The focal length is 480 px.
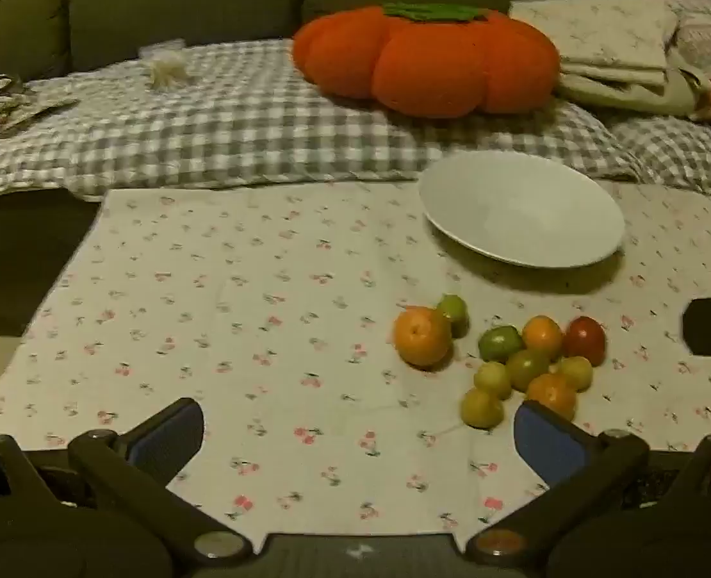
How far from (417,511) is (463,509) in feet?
0.09

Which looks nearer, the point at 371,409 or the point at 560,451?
the point at 560,451

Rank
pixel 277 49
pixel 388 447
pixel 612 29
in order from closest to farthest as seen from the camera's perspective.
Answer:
pixel 388 447, pixel 612 29, pixel 277 49

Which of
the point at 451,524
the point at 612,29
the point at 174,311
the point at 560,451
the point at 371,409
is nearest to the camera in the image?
the point at 560,451

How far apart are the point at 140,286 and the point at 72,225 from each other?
241 millimetres

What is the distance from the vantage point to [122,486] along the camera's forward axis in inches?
2.83

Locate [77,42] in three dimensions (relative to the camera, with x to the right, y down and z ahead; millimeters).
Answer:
(-664, -589, 888)

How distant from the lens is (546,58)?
1.696 ft

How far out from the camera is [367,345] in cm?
36.2

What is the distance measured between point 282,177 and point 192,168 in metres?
0.11

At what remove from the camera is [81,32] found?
0.88m

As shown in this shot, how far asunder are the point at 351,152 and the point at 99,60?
0.80 m

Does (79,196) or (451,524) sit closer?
(451,524)

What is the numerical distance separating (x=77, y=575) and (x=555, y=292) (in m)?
0.41

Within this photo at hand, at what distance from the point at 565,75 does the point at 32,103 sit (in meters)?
1.01

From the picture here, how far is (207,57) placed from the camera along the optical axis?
31.59 inches

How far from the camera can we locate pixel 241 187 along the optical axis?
0.54 metres

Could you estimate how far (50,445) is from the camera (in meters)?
0.28

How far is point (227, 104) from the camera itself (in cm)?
55.8

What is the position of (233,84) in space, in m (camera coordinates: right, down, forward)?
(-0.176, -0.294, 0.628)

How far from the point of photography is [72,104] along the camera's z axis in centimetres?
72.1

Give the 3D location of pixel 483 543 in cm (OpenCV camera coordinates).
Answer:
(1.9, 3.7, 6.1)

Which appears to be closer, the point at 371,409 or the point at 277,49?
the point at 371,409
